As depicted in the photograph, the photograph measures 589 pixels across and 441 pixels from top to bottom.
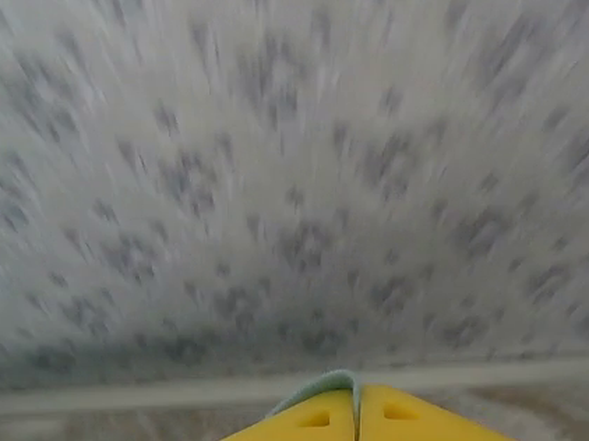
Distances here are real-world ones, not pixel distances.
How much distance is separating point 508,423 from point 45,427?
0.383 metres

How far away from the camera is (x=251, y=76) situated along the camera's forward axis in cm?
26.5

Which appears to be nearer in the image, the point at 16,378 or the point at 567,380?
the point at 567,380

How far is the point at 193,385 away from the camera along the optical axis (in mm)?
486

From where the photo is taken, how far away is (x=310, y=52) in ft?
0.833

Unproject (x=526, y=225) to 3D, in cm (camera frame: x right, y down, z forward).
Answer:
(15.0, 0.3, 34.0)

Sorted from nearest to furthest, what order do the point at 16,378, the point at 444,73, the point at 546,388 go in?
the point at 444,73
the point at 546,388
the point at 16,378

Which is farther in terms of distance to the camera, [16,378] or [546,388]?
[16,378]

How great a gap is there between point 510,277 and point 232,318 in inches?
8.29

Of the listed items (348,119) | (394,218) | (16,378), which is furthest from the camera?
(16,378)

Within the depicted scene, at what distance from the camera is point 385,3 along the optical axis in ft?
0.768

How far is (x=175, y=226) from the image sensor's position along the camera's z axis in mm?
349

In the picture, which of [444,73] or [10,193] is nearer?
[444,73]

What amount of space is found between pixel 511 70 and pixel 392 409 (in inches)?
8.71

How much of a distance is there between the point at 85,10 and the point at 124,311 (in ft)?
0.794

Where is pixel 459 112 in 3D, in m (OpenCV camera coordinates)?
(0.086, -0.056, 0.276)

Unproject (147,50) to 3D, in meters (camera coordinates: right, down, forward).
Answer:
(-0.067, -0.078, 0.257)

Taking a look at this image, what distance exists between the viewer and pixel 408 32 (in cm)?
24.4

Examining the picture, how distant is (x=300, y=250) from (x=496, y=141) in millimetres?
144

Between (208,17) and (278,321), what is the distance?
253mm

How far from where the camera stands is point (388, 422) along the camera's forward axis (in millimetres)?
78

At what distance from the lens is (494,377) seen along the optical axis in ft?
1.477

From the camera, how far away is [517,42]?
9.64 inches
